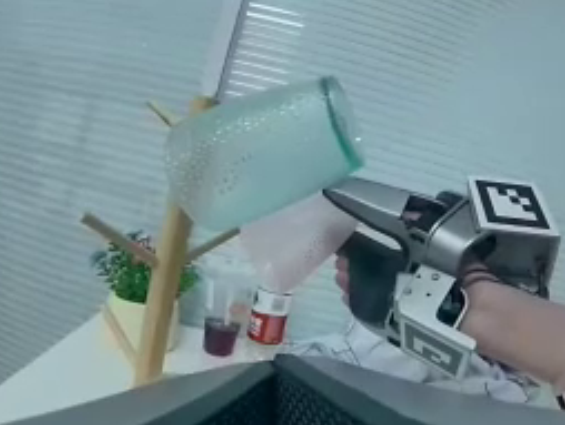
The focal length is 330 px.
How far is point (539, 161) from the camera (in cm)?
67.2
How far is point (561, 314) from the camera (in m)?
0.185
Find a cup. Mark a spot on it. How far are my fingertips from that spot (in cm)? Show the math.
Where the fingertips would meet: at (306, 343), depth ≈ 11.0 cm
Cup: at (261, 152), depth ≈ 17.0 cm
Forward = object depth - fingertip depth = 17.0 - 11.0 = 6.0 cm
Right of the fingertips ≈ -1.9 cm
Down from the fingertips ≈ -7.2 cm
Distance = √(forward² + right² + down²) = √(6.0² + (-1.9)² + (-7.2)²) = 9.6 cm
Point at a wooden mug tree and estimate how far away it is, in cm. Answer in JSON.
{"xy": [165, 261], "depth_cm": 22.9}
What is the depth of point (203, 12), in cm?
61.9
